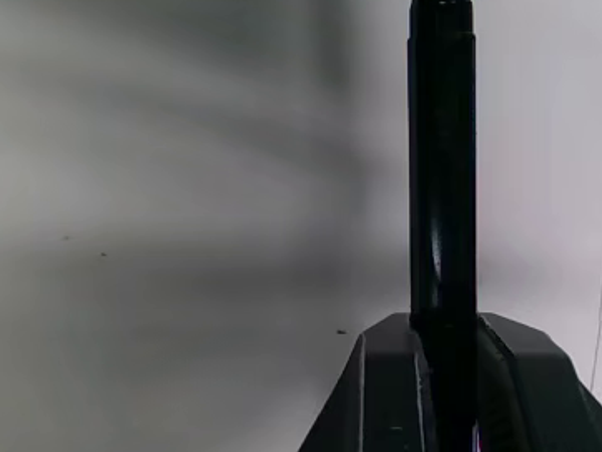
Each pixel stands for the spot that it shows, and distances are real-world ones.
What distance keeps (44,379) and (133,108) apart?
0.171 ft

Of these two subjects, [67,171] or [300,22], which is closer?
[67,171]

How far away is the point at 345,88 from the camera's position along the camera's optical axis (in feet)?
0.517

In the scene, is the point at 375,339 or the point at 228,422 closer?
the point at 375,339

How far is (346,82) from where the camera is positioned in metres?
0.158

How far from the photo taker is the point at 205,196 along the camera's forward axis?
0.136m

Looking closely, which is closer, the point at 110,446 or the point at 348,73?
the point at 110,446

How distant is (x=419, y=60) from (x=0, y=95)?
6.9 cm

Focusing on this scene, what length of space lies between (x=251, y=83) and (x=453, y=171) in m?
0.062

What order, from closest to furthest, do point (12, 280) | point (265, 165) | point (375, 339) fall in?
1. point (375, 339)
2. point (12, 280)
3. point (265, 165)

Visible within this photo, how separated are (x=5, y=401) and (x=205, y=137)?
0.202 ft

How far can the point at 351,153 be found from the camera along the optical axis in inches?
6.23

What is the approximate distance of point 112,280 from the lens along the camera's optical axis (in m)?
0.124

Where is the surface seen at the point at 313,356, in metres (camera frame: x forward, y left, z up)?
(0.150, -0.003, -0.030)

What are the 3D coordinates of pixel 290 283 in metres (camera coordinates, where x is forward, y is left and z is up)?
(0.147, 0.002, -0.013)

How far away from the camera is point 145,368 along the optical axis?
127 millimetres

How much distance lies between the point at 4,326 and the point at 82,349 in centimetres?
1.4

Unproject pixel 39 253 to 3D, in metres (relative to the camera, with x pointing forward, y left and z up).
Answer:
(0.117, 0.045, -0.005)

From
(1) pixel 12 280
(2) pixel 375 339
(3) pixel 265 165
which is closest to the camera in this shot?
(2) pixel 375 339

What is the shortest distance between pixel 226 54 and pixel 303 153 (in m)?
0.027

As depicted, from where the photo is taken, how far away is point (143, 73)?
12.9 centimetres

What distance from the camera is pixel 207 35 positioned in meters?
0.137

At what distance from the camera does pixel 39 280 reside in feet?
0.384
